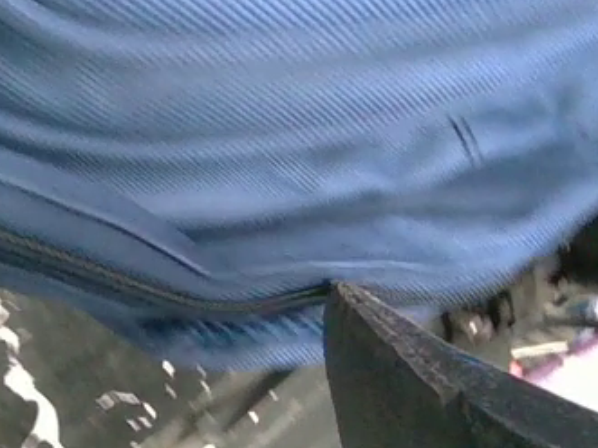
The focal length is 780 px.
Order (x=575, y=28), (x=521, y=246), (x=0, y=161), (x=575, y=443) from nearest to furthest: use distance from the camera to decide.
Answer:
(x=575, y=443)
(x=0, y=161)
(x=575, y=28)
(x=521, y=246)

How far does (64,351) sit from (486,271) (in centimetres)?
11.1

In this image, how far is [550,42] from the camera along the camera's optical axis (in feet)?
0.497

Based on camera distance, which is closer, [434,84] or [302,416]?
[434,84]

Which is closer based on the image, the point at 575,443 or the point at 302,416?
the point at 575,443

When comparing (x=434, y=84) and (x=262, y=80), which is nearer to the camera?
(x=262, y=80)

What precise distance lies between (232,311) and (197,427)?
5.36 inches

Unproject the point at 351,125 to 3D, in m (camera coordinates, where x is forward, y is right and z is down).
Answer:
(0.135, 0.008, -0.017)

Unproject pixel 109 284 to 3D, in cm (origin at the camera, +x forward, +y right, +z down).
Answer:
(12.7, -3.2, 1.0)

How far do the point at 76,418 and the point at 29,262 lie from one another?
0.111m

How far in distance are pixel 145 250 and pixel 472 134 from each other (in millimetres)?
74

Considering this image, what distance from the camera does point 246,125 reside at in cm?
12.1

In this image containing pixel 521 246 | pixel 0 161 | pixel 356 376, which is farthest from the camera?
pixel 521 246

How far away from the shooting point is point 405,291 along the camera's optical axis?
0.160 meters

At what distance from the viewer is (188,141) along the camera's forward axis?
11.8 cm

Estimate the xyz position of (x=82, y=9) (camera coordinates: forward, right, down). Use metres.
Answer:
(0.093, -0.027, -0.027)

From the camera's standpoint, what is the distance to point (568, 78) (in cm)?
17.3

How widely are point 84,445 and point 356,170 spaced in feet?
0.432

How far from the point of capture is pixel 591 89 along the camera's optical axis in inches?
7.23

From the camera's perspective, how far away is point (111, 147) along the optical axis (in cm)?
11.3

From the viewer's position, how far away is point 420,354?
0.358 feet

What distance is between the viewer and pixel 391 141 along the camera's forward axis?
0.147 metres

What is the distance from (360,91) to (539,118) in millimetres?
62
